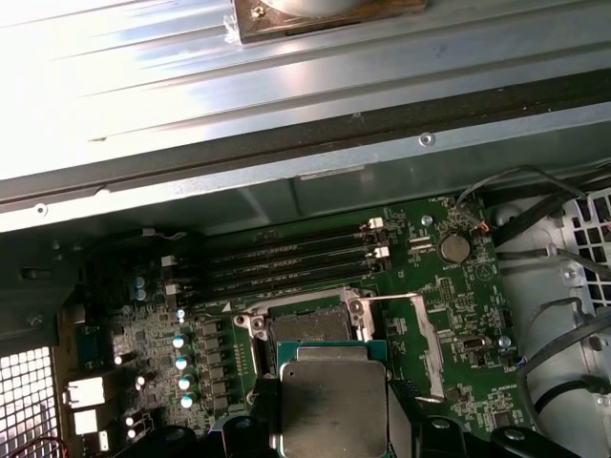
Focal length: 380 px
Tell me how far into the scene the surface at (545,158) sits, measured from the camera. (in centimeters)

22.2 cm, roughly.

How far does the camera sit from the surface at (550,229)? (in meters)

About 0.289 m.

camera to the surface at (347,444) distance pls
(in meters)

Somewhere near 0.141 m.

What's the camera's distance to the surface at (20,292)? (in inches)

Somewhere near 7.6 in.

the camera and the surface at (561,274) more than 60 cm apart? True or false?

false

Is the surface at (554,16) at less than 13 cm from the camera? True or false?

false

